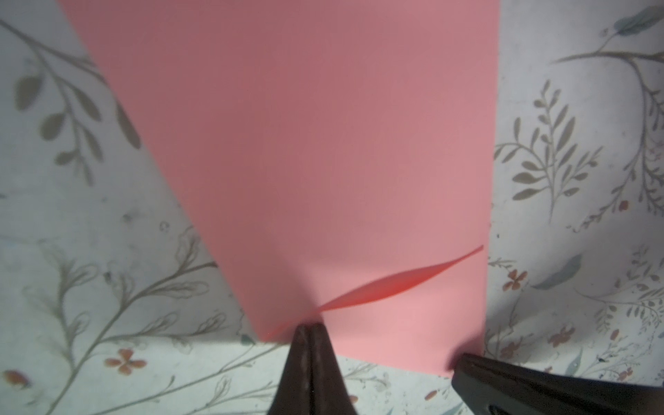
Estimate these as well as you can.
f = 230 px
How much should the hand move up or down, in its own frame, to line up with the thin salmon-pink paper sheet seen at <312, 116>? 7.9 cm up
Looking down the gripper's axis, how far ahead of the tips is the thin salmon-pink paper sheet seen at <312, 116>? around 1.0 cm
